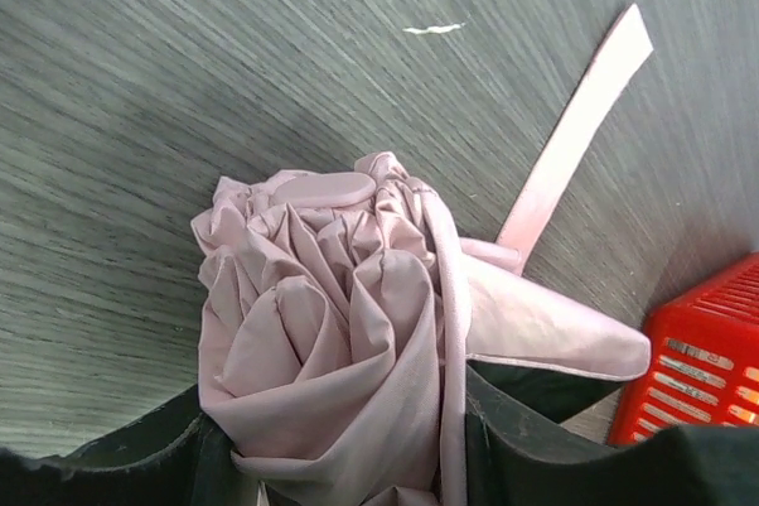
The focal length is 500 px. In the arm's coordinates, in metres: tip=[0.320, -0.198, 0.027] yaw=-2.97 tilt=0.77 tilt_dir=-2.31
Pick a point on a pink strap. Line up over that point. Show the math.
Pink strap: at (625, 49)
Spot straight below the gripper: (311, 331)
Gap right in the image ≈ 0.164 m
Gap up in the image ≈ 0.087 m
Image right, in the arm's axes = (cos(yaw), sin(yaw)) = (cos(-2.97), sin(-2.97)) = (-0.985, -0.171)
Image up, in the arm's axes = (-sin(yaw), cos(yaw)) = (0.171, -0.985)
Move = gap right × image right + gap up × image up = 0.164 × (-0.985, -0.171) + 0.087 × (0.171, -0.985) = (-0.147, -0.114) m
New position = tip + move = (0.320, -0.198) + (-0.147, -0.114) = (0.173, -0.312) m
Distance to move = √((-0.147)² + (-0.114)²) = 0.186 m
Already lined up (within 0.02 m)? 0.186 ≥ 0.02, so no
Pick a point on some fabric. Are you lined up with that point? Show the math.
Fabric: at (351, 305)
Spot straight below the gripper: (311, 331)
Gap right in the image ≈ -0.024 m (as if seen from straight overhead; perspective puts the point's pixel right of the landing spot)
Gap up in the image ≈ 0.038 m
Image right, in the arm's axes = (cos(yaw), sin(yaw)) = (cos(-2.97), sin(-2.97)) = (-0.985, -0.171)
Image up, in the arm's axes = (-sin(yaw), cos(yaw)) = (0.171, -0.985)
Move = gap right × image right + gap up × image up = -0.024 × (-0.985, -0.171) + 0.038 × (0.171, -0.985) = (0.030, -0.033) m
New position = tip + move = (0.320, -0.198) + (0.030, -0.033) = (0.350, -0.231) m
Distance to move = √(0.030² + (-0.033)²) = 0.045 m
Lined up (within 0.02 m)? 0.045 ≥ 0.02, so no
